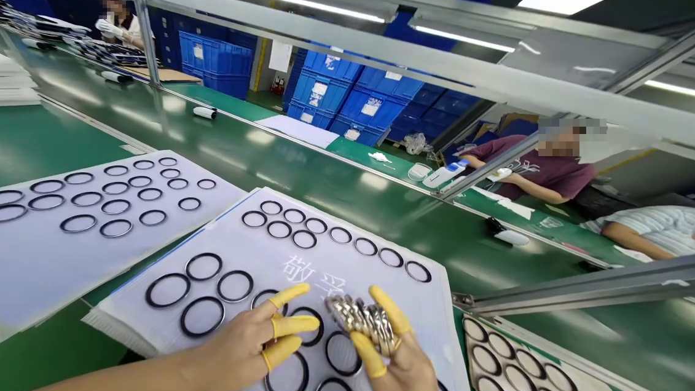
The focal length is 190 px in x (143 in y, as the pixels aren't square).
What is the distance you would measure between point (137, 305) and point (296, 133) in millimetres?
1167

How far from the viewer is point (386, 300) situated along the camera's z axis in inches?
10.81

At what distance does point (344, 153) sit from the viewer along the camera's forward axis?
119.7 cm

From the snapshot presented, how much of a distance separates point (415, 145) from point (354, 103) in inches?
122.81

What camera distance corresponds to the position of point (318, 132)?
125.3 cm

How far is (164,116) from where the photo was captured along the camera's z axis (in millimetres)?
1175

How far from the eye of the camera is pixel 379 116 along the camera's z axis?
4.901ft

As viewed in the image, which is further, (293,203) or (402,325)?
(293,203)

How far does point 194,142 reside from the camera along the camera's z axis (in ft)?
5.101

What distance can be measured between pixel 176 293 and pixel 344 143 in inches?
53.00

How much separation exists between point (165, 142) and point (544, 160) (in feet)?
9.111

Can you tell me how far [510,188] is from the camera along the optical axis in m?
1.729

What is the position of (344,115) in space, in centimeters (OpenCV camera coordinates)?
(-2.5, -83.5, 152.5)

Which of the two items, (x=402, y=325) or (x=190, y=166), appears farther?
(x=190, y=166)

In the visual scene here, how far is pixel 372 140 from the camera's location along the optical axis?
1.708m

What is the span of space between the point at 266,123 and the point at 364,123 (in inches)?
30.43

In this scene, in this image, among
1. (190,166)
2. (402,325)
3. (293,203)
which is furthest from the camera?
(190,166)

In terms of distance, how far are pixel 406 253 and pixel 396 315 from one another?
0.917 ft

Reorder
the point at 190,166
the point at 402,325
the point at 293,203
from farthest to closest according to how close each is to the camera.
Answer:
the point at 190,166, the point at 293,203, the point at 402,325

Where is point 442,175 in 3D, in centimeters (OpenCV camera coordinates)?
(46.8, -14.8, 120.6)

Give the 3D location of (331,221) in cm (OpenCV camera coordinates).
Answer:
(-4.3, 8.5, 49.9)

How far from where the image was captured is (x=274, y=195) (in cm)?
47.7
